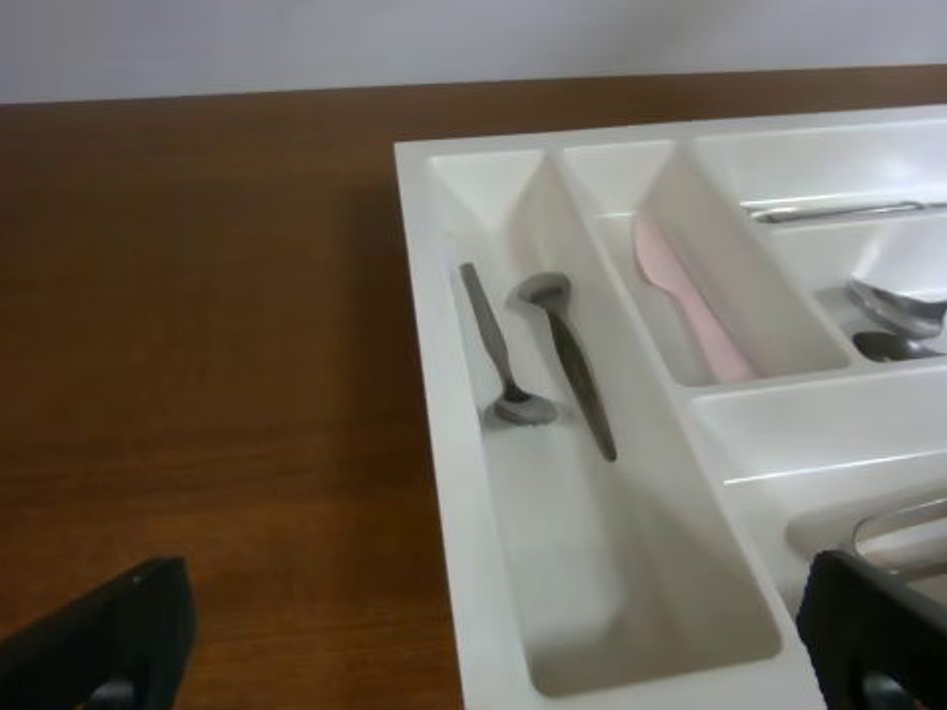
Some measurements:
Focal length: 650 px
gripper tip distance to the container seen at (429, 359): 0.168 meters
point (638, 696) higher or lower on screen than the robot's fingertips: lower
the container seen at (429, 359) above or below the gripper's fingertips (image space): above
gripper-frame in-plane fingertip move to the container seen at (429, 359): left 0.028 meters, then down 0.041 meters
